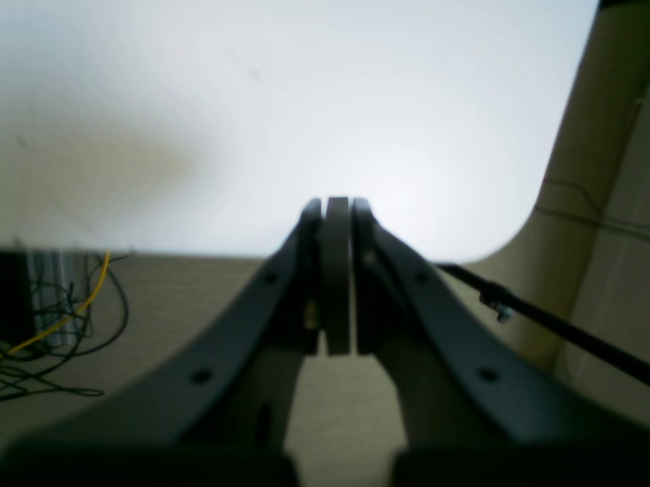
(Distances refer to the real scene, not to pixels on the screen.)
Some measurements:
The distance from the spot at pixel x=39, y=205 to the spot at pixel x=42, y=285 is 79.5 cm.
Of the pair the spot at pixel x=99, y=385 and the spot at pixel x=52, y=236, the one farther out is the spot at pixel x=99, y=385.
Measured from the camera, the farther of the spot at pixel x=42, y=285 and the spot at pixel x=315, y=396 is the spot at pixel x=315, y=396.
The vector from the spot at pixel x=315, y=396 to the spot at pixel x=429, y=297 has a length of 115.5 cm.
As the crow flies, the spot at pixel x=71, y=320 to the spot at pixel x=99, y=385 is 19.9 cm.
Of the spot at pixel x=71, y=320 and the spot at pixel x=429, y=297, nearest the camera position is the spot at pixel x=429, y=297.
